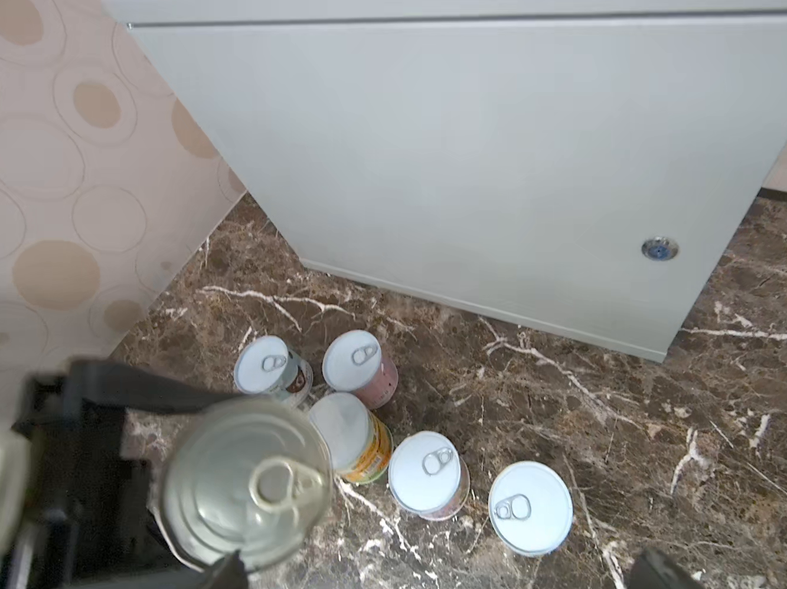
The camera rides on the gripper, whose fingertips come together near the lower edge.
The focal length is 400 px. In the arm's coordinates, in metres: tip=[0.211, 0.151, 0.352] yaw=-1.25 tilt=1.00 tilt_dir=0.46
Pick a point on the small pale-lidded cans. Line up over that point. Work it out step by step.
Small pale-lidded cans: pixel (430, 473)
Going straight down, the gripper lands at: (514, 581)
Error right in the picture ≈ -0.071 m
Error up in the picture ≈ 0.089 m
Picture right, in the arm's axes = (cos(yaw), sin(yaw)) = (cos(-1.25), sin(-1.25)) = (0.315, -0.949)
Picture up, in the arm's axes = (-sin(yaw), cos(yaw)) = (0.949, 0.315)
Move = error right · picture right + error up · picture up = -0.071 · (0.315, -0.949) + 0.089 · (0.949, 0.315) = (0.062, 0.095) m
New position = tip + move = (0.211, 0.151) + (0.062, 0.095) = (0.273, 0.246) m
Distance to move = √(0.062² + 0.095²) = 0.113 m
Lined up already (within 0.02 m)? 0.113 ≥ 0.02, so no
